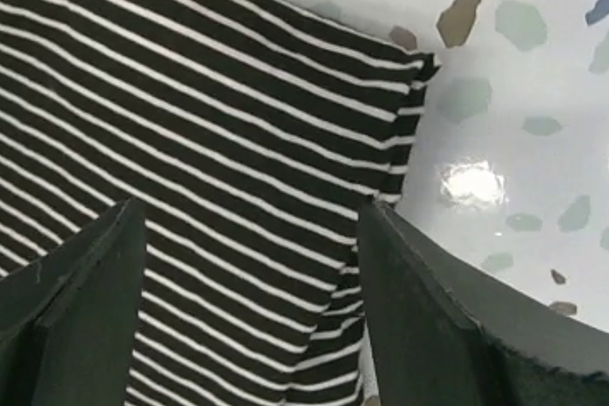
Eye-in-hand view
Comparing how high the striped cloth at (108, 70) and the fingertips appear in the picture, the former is higher.
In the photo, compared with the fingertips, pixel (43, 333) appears lower.
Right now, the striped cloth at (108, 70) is 5.4 in from the gripper tips.
